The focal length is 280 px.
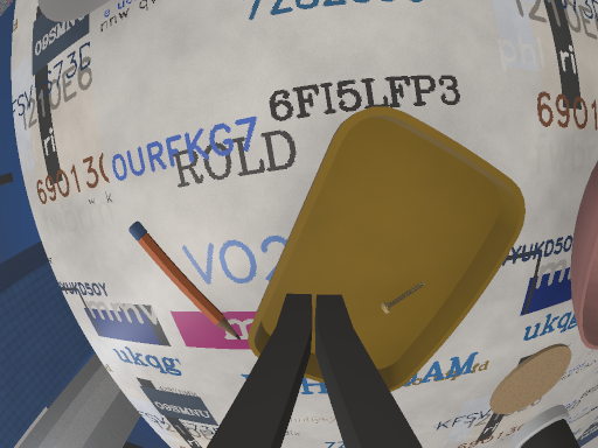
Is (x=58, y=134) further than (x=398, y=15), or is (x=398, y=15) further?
(x=58, y=134)

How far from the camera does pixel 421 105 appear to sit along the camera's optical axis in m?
0.119

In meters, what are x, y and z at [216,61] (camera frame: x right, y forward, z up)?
(-0.042, 0.121, 0.082)

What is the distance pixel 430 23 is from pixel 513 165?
8.7 cm

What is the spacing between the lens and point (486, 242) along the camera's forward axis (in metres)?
0.132

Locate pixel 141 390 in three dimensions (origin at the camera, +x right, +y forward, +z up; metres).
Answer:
(-0.166, 0.226, -0.176)

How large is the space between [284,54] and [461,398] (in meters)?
0.289

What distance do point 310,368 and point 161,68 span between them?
19.6 centimetres

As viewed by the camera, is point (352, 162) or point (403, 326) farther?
point (403, 326)

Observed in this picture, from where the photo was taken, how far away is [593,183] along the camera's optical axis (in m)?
0.088

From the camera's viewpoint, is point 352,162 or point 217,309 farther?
point 217,309

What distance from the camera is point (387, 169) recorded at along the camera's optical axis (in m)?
0.128

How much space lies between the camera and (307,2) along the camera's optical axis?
0.107 metres

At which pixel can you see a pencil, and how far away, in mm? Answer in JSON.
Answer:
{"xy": [179, 278], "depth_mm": 157}

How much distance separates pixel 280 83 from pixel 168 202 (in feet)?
0.297

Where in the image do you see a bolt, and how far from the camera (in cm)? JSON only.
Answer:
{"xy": [400, 298], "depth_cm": 14.6}

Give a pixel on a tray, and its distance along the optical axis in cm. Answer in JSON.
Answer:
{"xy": [395, 239], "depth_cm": 14.0}

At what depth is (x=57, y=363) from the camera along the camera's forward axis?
0.618 m

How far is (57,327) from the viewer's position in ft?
2.181

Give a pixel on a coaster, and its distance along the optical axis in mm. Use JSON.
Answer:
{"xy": [530, 379], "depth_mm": 169}

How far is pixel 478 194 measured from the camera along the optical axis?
12.6 centimetres
